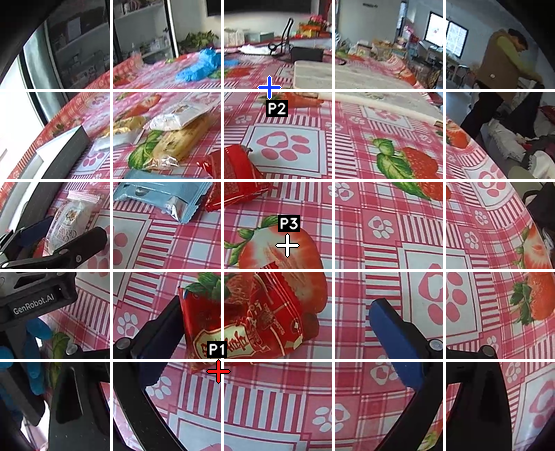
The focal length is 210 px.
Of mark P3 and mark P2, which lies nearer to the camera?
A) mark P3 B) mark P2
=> A) mark P3
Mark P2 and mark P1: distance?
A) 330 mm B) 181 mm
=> A) 330 mm
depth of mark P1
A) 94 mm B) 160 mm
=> A) 94 mm
